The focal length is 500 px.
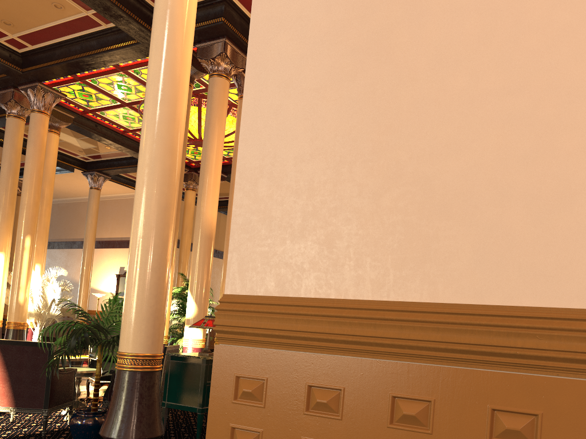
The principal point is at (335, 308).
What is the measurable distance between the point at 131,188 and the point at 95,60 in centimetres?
965

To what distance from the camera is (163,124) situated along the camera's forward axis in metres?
4.14

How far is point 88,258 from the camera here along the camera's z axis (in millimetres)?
16524

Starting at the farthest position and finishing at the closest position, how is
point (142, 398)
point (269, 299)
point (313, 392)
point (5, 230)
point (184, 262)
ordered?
point (184, 262)
point (5, 230)
point (142, 398)
point (269, 299)
point (313, 392)

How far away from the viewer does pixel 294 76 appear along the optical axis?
76.2 inches

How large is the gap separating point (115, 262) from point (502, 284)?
21.8 meters

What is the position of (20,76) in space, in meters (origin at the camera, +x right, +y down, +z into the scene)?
(-6.38, -4.70, 10.08)

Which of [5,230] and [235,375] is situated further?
[5,230]

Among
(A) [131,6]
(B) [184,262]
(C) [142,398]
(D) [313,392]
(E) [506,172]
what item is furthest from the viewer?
(B) [184,262]

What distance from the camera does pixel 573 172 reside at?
1.48 meters

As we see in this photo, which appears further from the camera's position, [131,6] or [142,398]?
[131,6]

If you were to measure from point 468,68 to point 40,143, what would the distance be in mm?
11379

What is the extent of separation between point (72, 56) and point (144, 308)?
306 inches

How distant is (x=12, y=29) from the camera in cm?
895

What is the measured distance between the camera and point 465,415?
5.07 ft

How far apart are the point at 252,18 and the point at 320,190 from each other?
0.83 m

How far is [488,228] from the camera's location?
157 centimetres

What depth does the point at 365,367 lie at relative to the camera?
5.58 ft

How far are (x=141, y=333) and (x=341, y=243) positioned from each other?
9.20ft

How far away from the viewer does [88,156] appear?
52.2 ft

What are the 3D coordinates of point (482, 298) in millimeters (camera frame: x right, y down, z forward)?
(473, -30, 1565)

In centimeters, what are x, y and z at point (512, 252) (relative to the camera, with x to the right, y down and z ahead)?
(55, -17, 154)

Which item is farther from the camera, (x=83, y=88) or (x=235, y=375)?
(x=83, y=88)
